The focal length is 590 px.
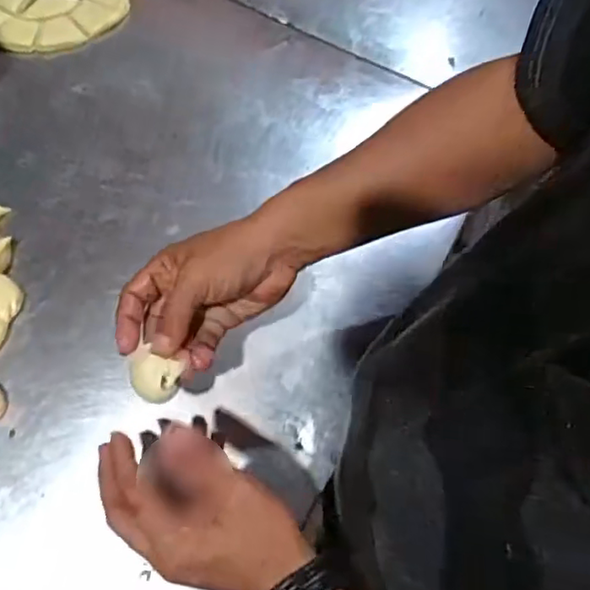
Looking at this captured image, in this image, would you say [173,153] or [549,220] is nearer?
[549,220]

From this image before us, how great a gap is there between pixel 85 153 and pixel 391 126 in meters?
0.315

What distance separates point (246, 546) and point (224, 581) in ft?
0.074

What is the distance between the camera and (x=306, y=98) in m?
0.602

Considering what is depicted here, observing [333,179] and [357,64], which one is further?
[357,64]

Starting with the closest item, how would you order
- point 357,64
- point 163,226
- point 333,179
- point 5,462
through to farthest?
point 333,179
point 5,462
point 163,226
point 357,64

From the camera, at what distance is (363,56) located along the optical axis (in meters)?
0.635

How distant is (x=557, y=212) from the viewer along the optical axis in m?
0.391

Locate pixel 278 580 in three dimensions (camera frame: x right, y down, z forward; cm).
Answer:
(-1.2, 15.1, 33.0)

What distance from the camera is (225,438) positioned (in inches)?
18.78

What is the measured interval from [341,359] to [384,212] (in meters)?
0.161

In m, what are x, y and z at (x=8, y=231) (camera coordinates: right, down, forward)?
(-0.271, -0.060, 0.517)

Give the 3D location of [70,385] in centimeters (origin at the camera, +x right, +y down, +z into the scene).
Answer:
(-18.8, 7.4, 47.2)

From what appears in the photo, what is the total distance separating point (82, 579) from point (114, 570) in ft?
0.077

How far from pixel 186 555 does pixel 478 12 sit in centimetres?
62.4

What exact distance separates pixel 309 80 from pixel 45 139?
28.2cm

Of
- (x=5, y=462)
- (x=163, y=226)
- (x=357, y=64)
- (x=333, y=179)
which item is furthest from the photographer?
(x=357, y=64)

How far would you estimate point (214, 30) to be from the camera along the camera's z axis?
62.4cm

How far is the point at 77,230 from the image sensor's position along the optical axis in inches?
20.86

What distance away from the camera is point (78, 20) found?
0.596 metres

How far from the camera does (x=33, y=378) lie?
0.471 metres

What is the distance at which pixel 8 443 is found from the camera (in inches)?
17.87
